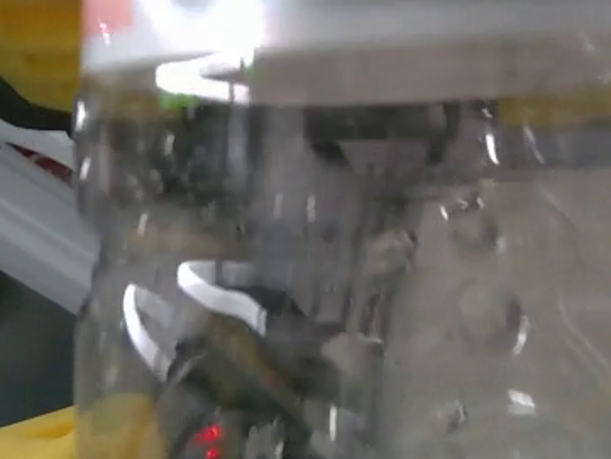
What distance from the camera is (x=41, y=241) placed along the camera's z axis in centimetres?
38.6

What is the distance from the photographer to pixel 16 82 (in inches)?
3.46

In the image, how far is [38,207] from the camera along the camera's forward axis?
0.390 m

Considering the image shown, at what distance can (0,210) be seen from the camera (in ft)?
1.254

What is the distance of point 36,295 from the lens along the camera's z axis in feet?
2.431
